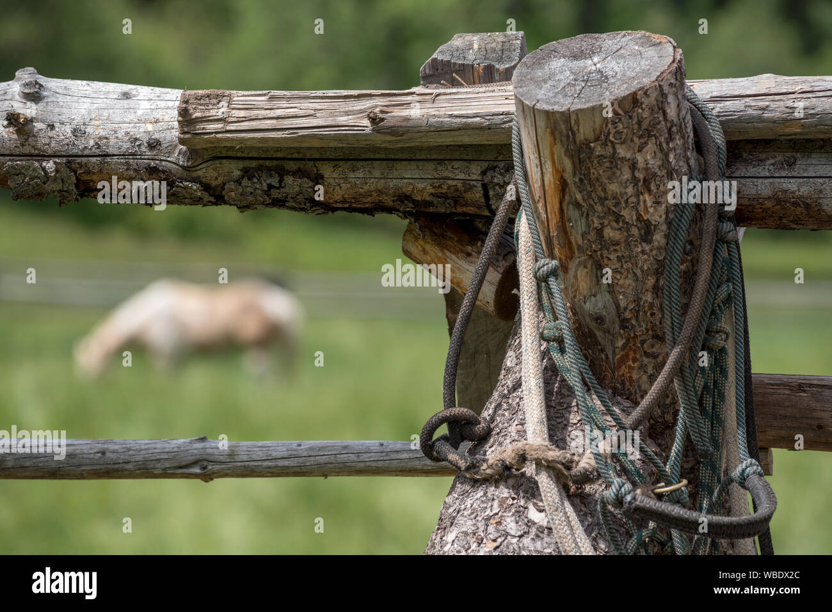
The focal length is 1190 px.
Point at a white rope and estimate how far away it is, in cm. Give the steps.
Position in the image: (537, 404)
Edges: (523, 217), (565, 554)
Apparent span = √((565 - 523)² + (554 - 217)²) = 340 px
True span ≈ 37.2 cm
Distance = focal length · true span / apparent span = 1190 · 37.2 / 340 = 130.2 cm
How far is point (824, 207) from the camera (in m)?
1.409
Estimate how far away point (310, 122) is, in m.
1.546
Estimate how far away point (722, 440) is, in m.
1.308
